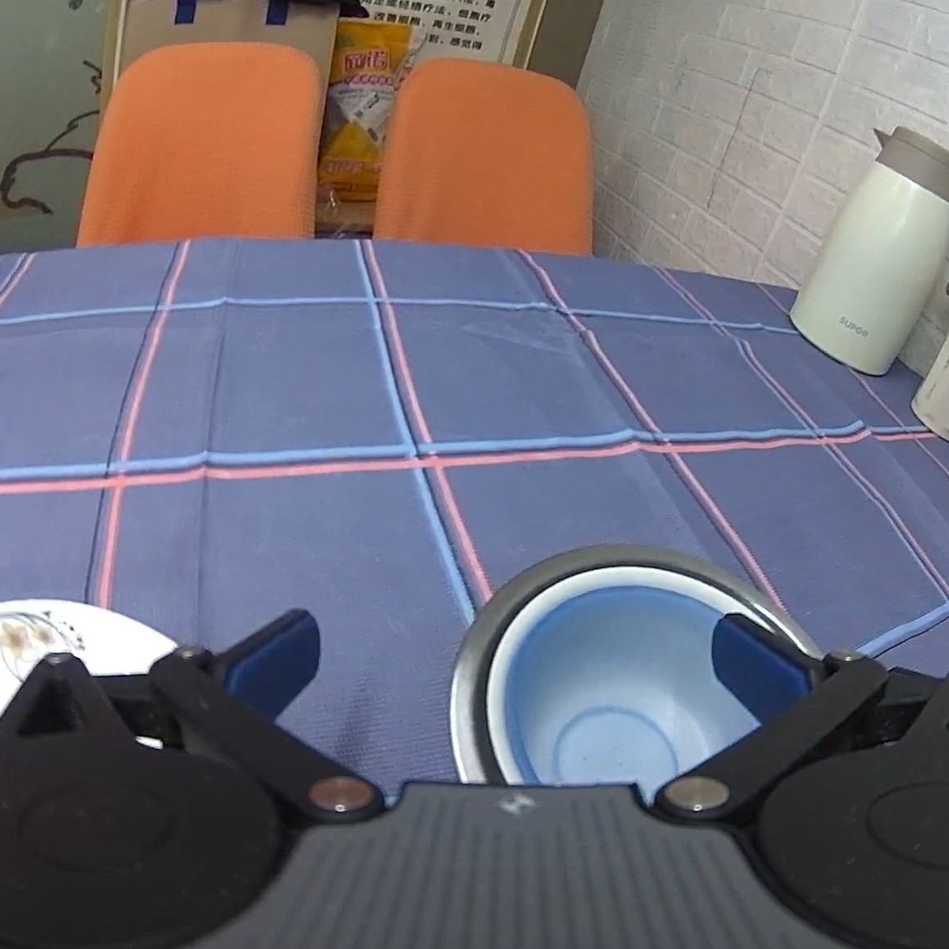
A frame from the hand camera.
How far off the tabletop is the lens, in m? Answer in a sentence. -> The camera is 0.198 m above the tabletop.
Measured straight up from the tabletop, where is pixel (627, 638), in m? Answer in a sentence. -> Pixel (627, 638) is 0.026 m above the tabletop.
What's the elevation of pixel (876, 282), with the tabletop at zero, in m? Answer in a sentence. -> Relative to the tabletop, the height of pixel (876, 282) is 0.095 m.
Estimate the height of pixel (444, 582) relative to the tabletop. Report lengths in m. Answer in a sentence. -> Measured up from the tabletop, pixel (444, 582) is at 0.000 m.
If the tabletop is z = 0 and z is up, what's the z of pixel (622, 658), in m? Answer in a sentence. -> Pixel (622, 658) is 0.018 m above the tabletop.
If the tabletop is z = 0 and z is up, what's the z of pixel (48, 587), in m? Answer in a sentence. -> Pixel (48, 587) is 0.000 m above the tabletop.
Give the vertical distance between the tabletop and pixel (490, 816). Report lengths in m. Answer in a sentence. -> Pixel (490, 816) is 0.134 m above the tabletop.
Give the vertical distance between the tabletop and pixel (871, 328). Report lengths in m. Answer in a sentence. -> Relative to the tabletop, the height of pixel (871, 328) is 0.050 m.
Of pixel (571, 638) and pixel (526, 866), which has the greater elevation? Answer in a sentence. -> Of pixel (571, 638) and pixel (526, 866), pixel (526, 866) is higher.
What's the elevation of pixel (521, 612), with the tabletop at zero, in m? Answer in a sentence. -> Relative to the tabletop, the height of pixel (521, 612) is 0.045 m.
